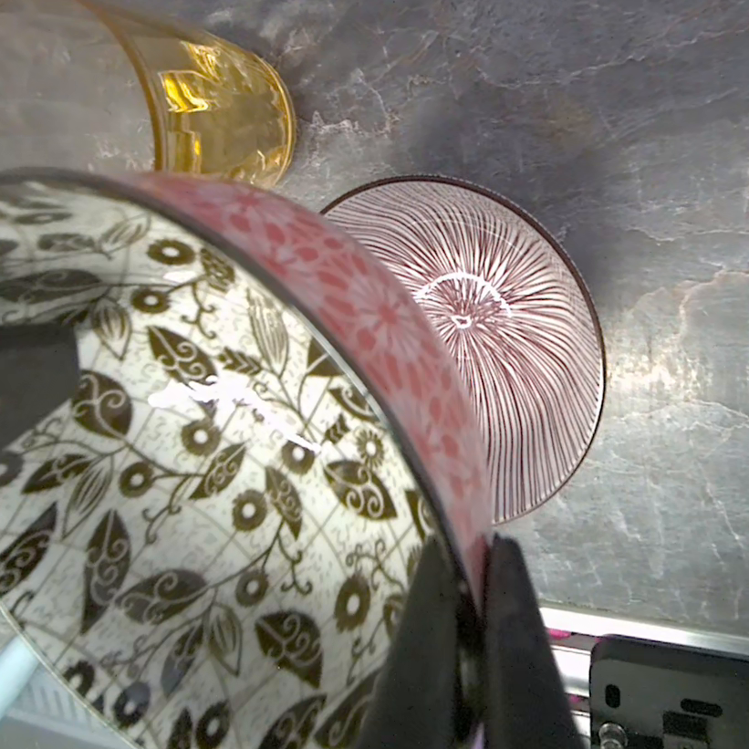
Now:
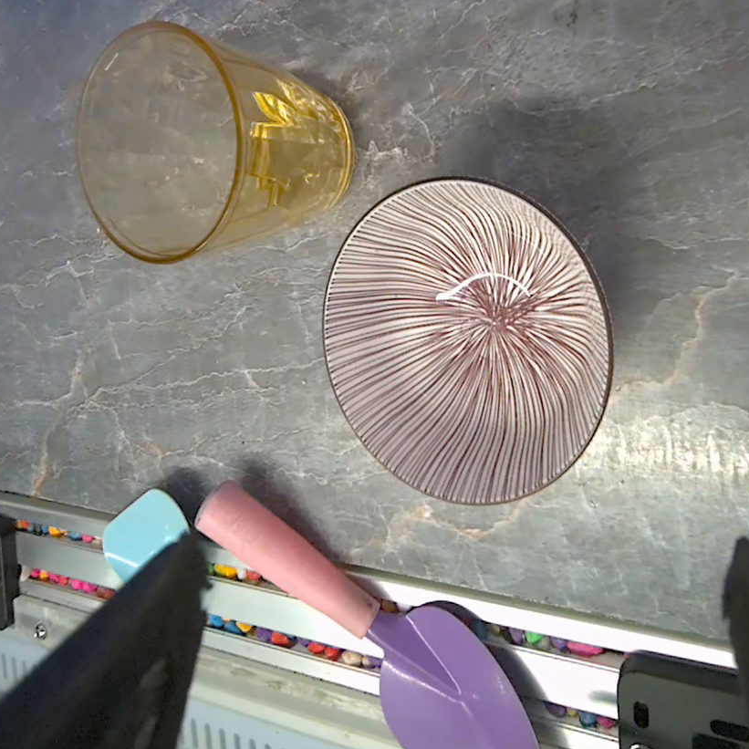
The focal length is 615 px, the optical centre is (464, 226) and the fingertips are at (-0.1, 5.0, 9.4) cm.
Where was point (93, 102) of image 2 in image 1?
out of view
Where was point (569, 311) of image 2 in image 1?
[546, 313]
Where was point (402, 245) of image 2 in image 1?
[363, 242]
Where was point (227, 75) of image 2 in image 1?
[132, 50]
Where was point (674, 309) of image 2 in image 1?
[657, 304]
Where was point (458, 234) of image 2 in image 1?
[425, 229]
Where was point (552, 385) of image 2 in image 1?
[528, 389]
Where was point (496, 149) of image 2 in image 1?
[462, 125]
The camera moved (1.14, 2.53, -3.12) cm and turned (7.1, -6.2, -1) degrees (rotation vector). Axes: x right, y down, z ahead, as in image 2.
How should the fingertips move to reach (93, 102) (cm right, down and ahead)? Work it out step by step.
Same point in image 1: out of view, so can't triangulate
Depth ≈ 24.0 cm
Right of the camera ≈ -14.5 cm
Down from the camera ≈ -4.6 cm
From the fingertips = (right, down, depth) − fingertips = (-14.5, -4.6, 24.0) − (-0.1, 5.0, 9.4) = (-14.4, -9.6, 14.6) cm
Between the fingers? no
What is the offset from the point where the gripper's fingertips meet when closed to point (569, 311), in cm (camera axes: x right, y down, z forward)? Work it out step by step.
Same point in image 1: (546, 313)
Lens distortion: small
Corrected for the turn = (546, 313) rotated by (-7.1, 6.2, 1) degrees = (616, 397)
Shift in y = 397 − 311 = 86 px
Pixels from centre = 397 − 226 = 171 px
Depth = (focal length × move down − pixels from centre × move ahead) / shift = (615 × 2.53 − 171 × (-3.12)) / 86 = (1555.95 − (-533.52)) / 86 = 2089.47 / 86 = 24.3 cm
Right of the camera ≈ 4.1 cm
Down from the camera ≈ 3.1 cm
From the fingertips = (right, down, depth) − fingertips = (4.1, 3.1, 24.3) − (-0.1, 5.0, 9.4) = (4.2, -1.9, 14.9) cm
Between the fingers? no
